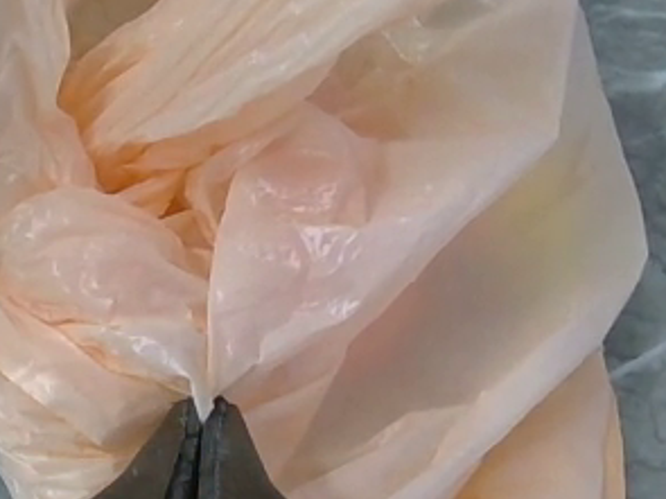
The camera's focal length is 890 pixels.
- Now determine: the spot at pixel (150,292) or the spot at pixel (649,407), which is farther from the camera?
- The spot at pixel (649,407).
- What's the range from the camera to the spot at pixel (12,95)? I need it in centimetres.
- About 14.4 cm.
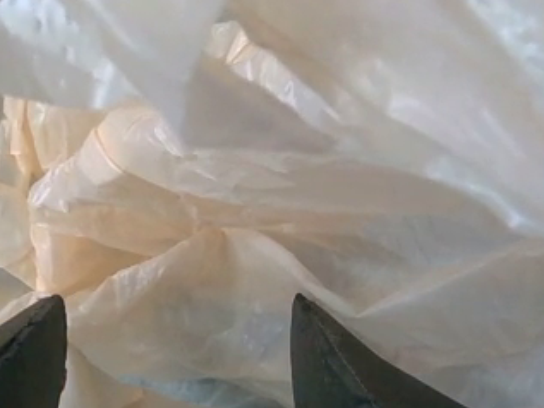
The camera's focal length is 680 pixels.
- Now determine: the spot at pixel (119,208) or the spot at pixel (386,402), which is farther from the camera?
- The spot at pixel (119,208).
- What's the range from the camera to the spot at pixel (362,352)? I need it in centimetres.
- About 11.2 cm.
